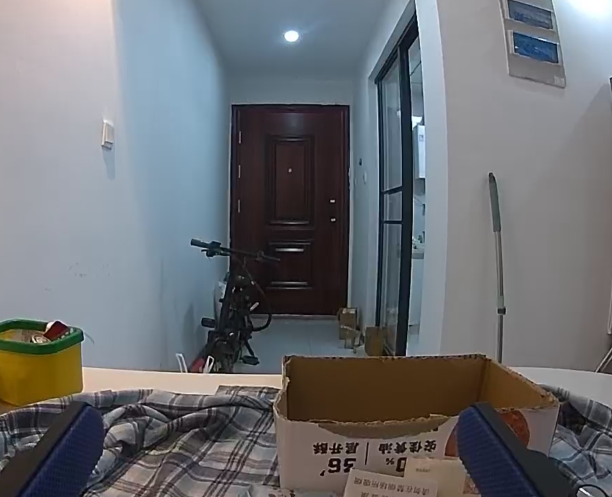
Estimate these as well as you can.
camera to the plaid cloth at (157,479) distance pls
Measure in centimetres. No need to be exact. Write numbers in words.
thirty-one centimetres

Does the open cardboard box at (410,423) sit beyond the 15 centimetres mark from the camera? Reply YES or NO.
YES

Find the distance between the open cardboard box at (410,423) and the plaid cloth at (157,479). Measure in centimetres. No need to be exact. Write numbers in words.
twenty-two centimetres

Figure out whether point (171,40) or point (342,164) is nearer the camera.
point (171,40)

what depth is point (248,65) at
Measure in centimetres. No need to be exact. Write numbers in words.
three hundred seventy-nine centimetres

